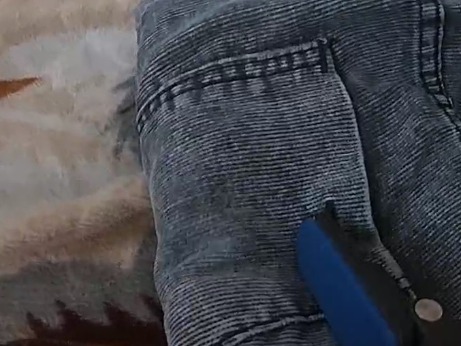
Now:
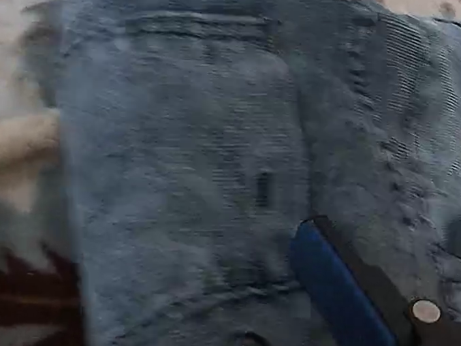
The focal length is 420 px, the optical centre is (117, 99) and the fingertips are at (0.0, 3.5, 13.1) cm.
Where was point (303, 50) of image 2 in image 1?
[367, 62]
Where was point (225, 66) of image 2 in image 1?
[283, 100]
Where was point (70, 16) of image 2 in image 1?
[139, 85]
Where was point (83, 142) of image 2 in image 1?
[157, 198]
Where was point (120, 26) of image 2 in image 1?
[177, 84]
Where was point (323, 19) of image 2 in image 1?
[385, 26]
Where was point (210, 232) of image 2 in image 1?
[274, 264]
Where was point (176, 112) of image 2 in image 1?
[236, 156]
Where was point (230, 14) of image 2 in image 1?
[284, 46]
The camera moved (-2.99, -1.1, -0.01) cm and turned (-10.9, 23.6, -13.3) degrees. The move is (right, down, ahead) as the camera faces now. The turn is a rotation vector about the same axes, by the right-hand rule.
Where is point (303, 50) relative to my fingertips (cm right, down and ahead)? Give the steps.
Match in image 1: (367, 62)
Lens distortion: too large to triangulate
Depth ≈ 12.8 cm
Right of the camera ≈ 6.1 cm
Down from the camera ≈ -1.6 cm
Offset = (right, down, depth) − fingertips = (6.1, -1.6, 12.8) − (0.0, 3.5, 13.1) = (6.1, -5.1, -0.3) cm
Between the fingers? no
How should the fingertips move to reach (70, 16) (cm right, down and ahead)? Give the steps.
Match in image 1: (139, 85)
Lens distortion: small
Corrected for the turn = (139, 85) rotated by (10.9, -23.6, 13.3) degrees = (-28, -16)
Parallax in x = -28 − 70 = -98 px
Pixels from centre = -28 − 117 = -145 px
Depth = (focal length × move right − pixels from centre × move ahead) ÷ parallax = (420 × (-2.99) − (-145) × (-0.01)) ÷ (-98) = (-1255.8 − 1.45) ÷ (-98) = -1257.25 ÷ (-98) = 12.8 cm
Right of the camera = (x − centre x) × depth ÷ focal length = (70 − 117) × 12.8 ÷ 420 = -1.4 cm
Down from the camera = (y − centre y) × depth ÷ focal length = (16 − 99) × 12.8 ÷ 420 = -2.5 cm
Offset = (right, down, depth) − fingertips = (-1.4, -2.5, 12.8) − (0.0, 3.5, 13.1) = (-1.4, -6.0, -0.3) cm
Between the fingers? no
